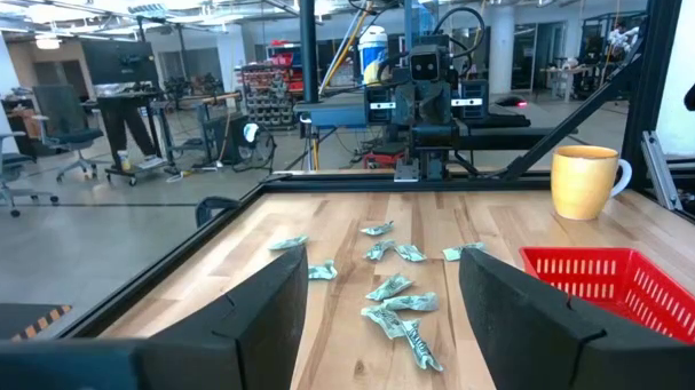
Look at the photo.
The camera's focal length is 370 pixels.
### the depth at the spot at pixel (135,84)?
Roughly 338.4 cm from the viewpoint.

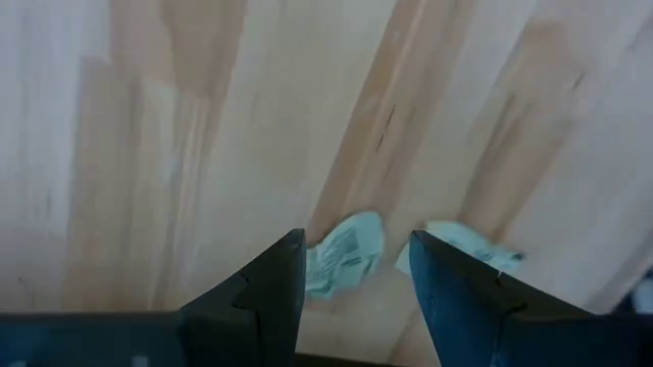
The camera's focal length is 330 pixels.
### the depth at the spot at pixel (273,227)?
Roughly 13.3 cm from the viewpoint.

